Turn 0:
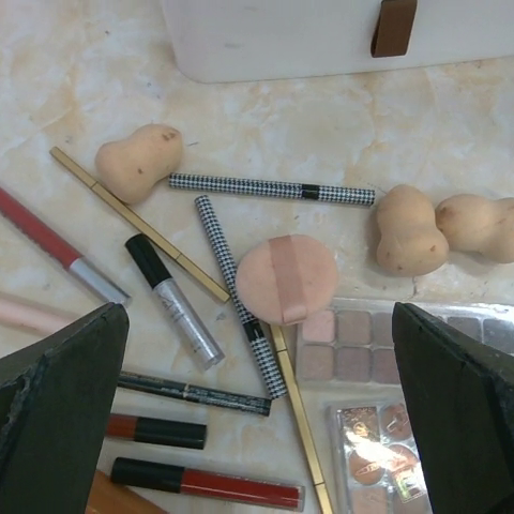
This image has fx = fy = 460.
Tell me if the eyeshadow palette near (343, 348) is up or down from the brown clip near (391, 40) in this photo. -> down
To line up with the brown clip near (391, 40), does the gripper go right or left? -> right
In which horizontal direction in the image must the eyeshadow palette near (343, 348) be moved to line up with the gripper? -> left
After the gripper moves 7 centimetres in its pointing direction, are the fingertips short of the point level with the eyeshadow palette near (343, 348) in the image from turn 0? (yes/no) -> no
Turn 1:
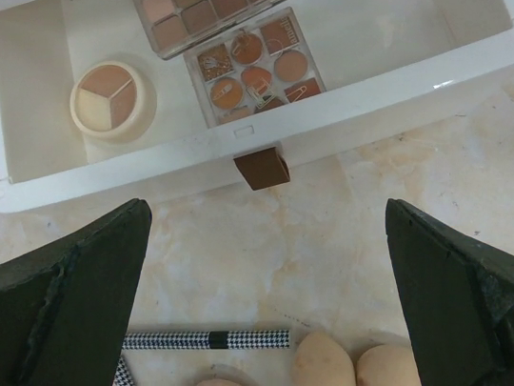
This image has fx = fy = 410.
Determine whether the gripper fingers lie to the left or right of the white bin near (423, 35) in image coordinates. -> left
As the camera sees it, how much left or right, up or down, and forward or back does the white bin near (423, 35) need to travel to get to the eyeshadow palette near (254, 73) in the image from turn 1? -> left by 9.8 centimetres, down by 2.2 centimetres, forward by 0.1 centimetres
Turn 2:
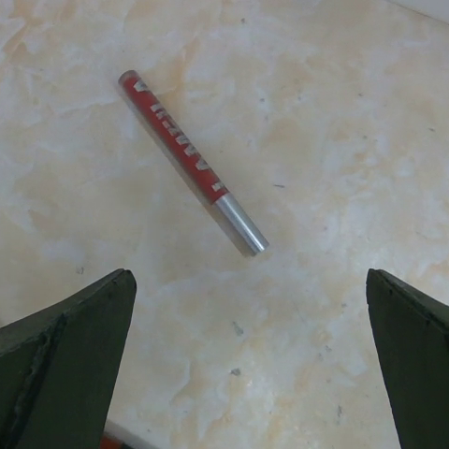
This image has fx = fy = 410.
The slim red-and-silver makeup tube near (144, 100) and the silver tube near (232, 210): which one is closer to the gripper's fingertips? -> the silver tube
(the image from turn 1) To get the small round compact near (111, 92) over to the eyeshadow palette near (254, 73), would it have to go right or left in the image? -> right
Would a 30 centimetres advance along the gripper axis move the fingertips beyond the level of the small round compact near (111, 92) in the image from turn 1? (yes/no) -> yes
